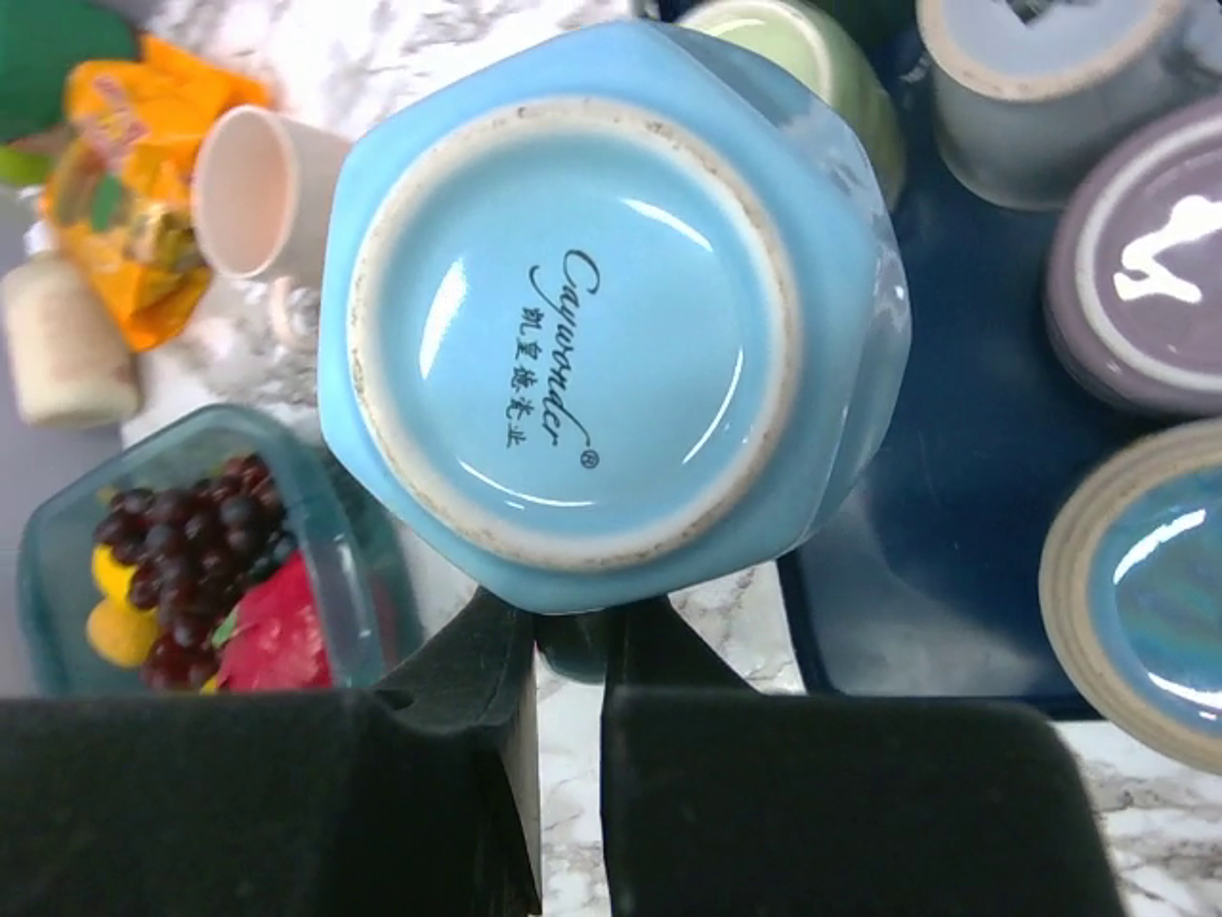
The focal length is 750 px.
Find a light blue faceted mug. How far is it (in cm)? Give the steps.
Location: (602, 306)
Edges: (528, 50), (680, 587)
Size in the image = √((680 − 528)² + (587 − 50)²) = 558 px
True size ≈ 5.6 cm
Depth = focal length × true size ÷ size in the image = 750 × 5.6 ÷ 558 = 7.5 cm
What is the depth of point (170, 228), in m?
0.508
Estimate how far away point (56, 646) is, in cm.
58.0
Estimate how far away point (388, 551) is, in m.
0.466
